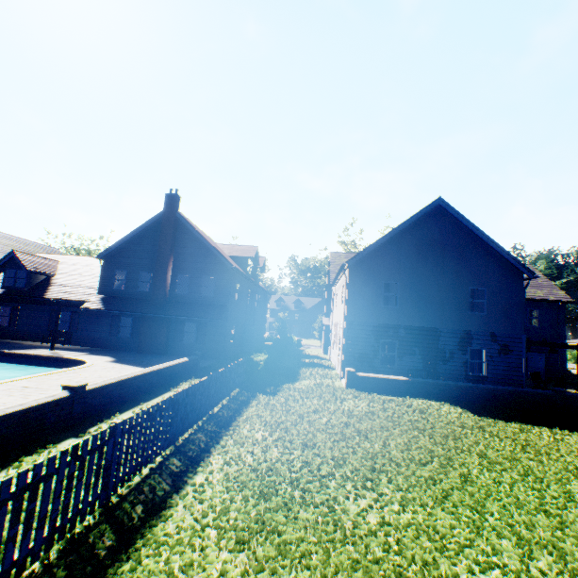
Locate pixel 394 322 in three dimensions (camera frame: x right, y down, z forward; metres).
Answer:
(6.30, 2.02, 18.04)

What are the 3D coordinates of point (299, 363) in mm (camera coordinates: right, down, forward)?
(824, 5883, 23917)

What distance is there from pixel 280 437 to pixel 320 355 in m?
22.0

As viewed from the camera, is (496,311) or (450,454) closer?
(450,454)

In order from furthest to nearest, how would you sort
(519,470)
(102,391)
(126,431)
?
1. (102,391)
2. (519,470)
3. (126,431)

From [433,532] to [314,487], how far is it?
6.90ft

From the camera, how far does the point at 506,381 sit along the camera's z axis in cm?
1726

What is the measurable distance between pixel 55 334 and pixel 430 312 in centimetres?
2384

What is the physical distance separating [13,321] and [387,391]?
27736 millimetres

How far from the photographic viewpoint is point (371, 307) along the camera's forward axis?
59.9 feet

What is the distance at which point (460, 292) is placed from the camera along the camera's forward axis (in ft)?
59.0

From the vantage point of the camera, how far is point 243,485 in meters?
5.78

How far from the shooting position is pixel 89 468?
4.45 m

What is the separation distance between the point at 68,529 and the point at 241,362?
9651 millimetres

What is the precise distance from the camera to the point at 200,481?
587 cm

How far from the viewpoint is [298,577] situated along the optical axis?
12.6 feet

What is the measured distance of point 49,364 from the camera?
17.7 metres

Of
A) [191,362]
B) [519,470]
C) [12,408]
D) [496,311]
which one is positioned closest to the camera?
[12,408]

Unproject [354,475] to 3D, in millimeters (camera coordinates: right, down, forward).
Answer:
(1404, 4026, 6571)

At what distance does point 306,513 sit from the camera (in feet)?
17.0

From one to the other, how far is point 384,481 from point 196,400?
5.17 m

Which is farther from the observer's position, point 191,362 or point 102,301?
point 102,301

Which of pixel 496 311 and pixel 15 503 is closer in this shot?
pixel 15 503
